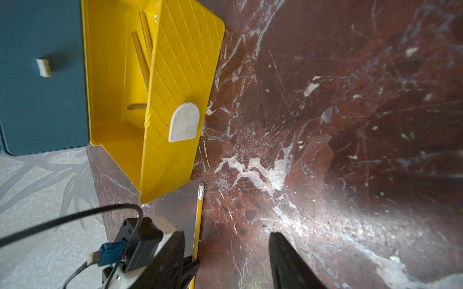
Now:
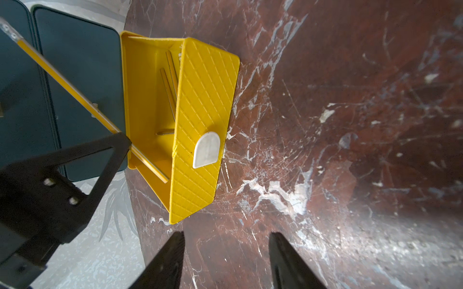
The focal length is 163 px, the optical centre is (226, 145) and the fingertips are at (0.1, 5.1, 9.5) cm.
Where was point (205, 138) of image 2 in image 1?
[183, 109]
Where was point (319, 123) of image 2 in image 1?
[303, 97]
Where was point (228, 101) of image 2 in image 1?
[210, 72]
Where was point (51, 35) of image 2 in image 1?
out of view
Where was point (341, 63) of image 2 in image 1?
[329, 34]
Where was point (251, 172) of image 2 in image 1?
[231, 149]
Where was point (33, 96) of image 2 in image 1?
out of view
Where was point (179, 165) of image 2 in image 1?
[152, 138]
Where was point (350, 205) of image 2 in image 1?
[326, 178]
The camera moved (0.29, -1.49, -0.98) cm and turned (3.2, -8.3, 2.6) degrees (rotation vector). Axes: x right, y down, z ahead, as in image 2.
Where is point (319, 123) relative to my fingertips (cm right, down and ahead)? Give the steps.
Match in image 1: (303, 97)
Lens distortion: small
Without the rotation = (303, 97) rotated by (-3.2, 8.3, -2.6) degrees = (330, 99)
Shift in y = 99 − 123 = -24 px
Pixels from centre = 99 − 145 = -46 px
Depth = (focal length × move down − pixels from centre × move ahead) ÷ shift = (163 × (-1.49) − (-46) × (-0.98)) ÷ (-24) = (-242.87 − 45.08) ÷ (-24) = -287.95 ÷ (-24) = 12.0 cm
Right of the camera = (x − centre x) × depth ÷ focal length = (319 − 226) × 12.0 ÷ 163 = 6.8 cm
Down from the camera = (y − centre y) × depth ÷ focal length = (123 − 145) × 12.0 ÷ 163 = -1.6 cm
From the fingertips = (right, down, depth) − fingertips = (6.8, -1.6, 12.0) − (0.1, 5.1, 9.5) = (6.7, -6.7, 2.5) cm
If I closed now, would that point be between the fingertips? no
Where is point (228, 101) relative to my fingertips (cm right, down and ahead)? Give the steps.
Match in image 1: (210, 72)
Lens distortion: small, but non-square pixels can throw off triangulation
Depth by eye ≈ 18.3 cm
Right of the camera ≈ 0.3 cm
Down from the camera ≈ -4.6 cm
From the fingertips = (right, down, depth) − fingertips = (0.3, -4.6, 18.3) − (0.1, 5.1, 9.5) = (0.2, -9.7, 8.8) cm
If I closed now, would that point be between the fingertips? no
